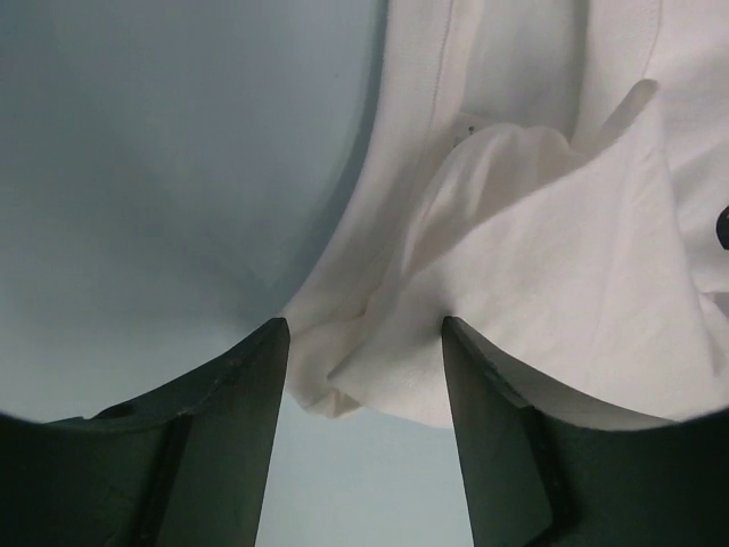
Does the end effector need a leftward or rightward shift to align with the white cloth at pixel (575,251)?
Right

